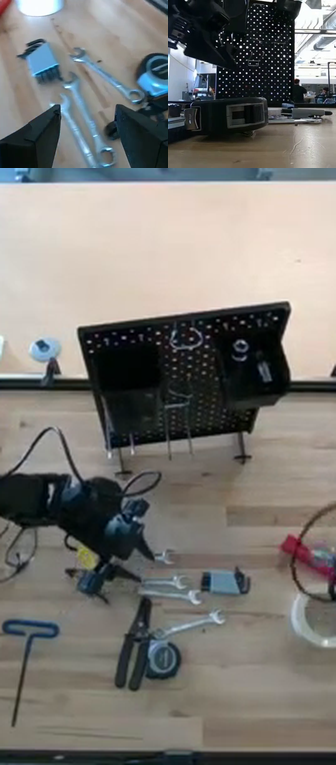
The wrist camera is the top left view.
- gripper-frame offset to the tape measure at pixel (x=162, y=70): Right: 10.8 centimetres; up: 0.4 centimetres; forward: 10.7 centimetres.
